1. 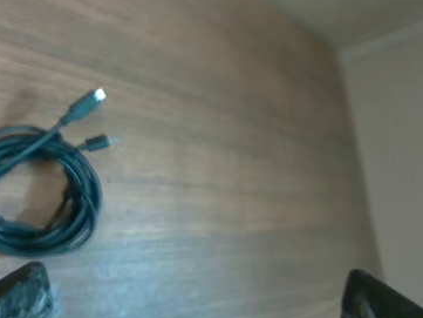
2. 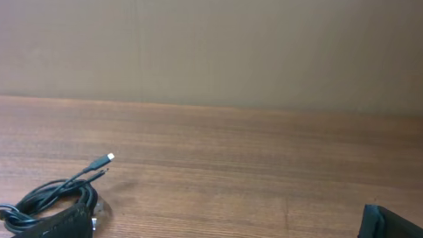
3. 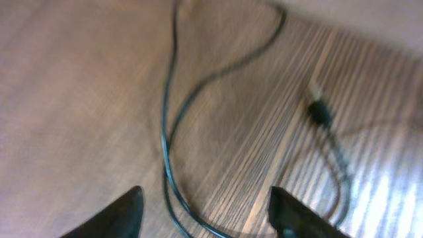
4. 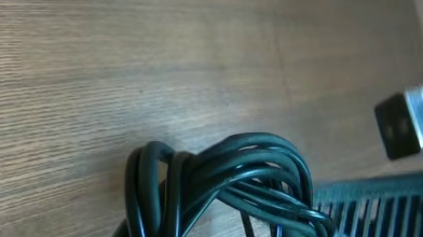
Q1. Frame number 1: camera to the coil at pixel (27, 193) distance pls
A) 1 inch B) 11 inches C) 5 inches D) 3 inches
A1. B

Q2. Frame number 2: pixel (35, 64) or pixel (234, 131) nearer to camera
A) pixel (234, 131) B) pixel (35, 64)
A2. A

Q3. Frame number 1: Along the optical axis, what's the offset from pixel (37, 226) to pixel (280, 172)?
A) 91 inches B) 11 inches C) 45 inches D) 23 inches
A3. B

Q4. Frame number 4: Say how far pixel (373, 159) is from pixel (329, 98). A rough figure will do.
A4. 5 inches.

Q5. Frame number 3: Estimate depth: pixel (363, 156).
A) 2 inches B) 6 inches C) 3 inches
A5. B

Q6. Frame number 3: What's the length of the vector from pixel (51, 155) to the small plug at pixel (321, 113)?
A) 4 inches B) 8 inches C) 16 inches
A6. B

